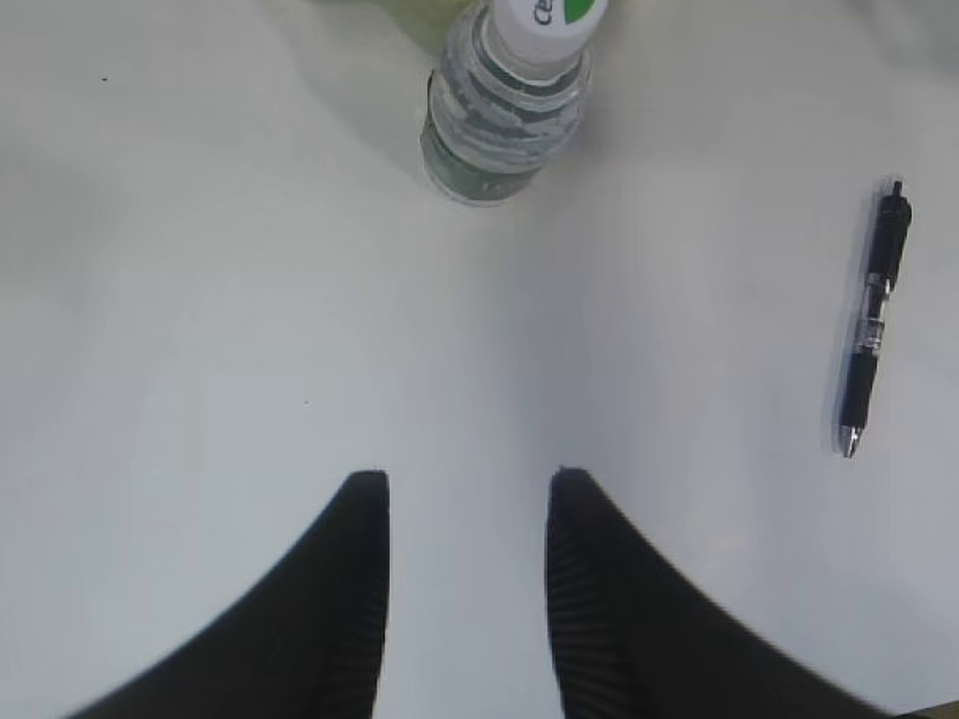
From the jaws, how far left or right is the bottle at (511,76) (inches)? 0.6 inches to the right.
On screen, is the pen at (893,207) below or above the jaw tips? In the image, the pen at (893,207) is above the jaw tips.
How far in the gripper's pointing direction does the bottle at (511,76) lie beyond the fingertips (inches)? Around 6.6 inches forward.
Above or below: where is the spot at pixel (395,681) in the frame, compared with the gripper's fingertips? In the frame, the spot at pixel (395,681) is below the gripper's fingertips.
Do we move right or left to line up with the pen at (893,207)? Pretty sure it's right.
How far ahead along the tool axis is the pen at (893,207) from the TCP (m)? Still 0.308 meters.
